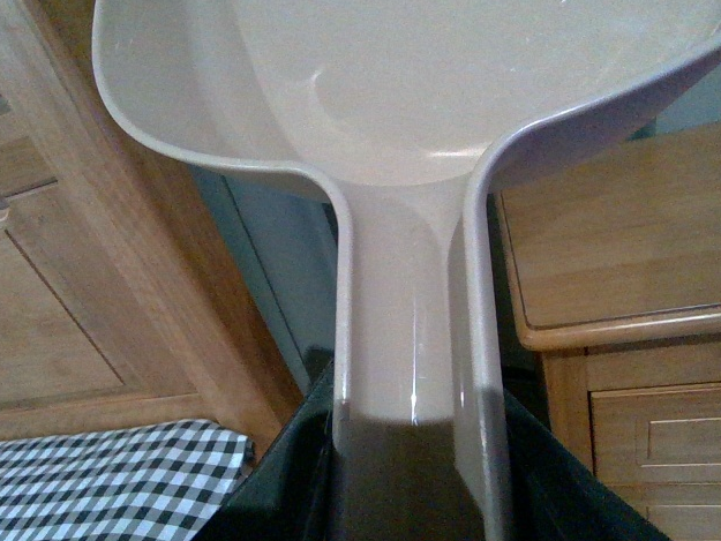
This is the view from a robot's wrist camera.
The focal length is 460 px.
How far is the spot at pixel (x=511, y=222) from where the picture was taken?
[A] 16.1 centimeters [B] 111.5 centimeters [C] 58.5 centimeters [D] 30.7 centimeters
[C]
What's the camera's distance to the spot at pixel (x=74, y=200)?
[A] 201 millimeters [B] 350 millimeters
[B]
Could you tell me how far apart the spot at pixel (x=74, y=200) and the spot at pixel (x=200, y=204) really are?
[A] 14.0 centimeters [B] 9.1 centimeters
[B]
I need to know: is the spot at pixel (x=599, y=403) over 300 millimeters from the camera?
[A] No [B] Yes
[B]
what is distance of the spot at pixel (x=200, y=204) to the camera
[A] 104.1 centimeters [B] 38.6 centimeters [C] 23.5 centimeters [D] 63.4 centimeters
[B]
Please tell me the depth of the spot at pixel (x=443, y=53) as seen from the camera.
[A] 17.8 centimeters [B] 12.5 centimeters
[A]
